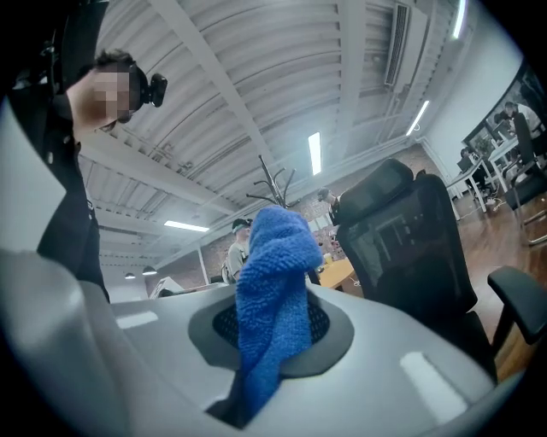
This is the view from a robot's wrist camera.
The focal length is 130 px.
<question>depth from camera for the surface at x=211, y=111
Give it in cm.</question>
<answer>125.2 cm.</answer>
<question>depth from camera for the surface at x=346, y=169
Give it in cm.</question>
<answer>300.6 cm.</answer>
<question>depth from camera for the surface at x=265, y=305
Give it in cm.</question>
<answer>6.1 cm.</answer>
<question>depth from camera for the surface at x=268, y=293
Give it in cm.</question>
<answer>6.3 cm.</answer>
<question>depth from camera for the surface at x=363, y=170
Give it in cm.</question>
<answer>296.8 cm.</answer>
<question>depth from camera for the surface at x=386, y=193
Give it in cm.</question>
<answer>42.3 cm.</answer>
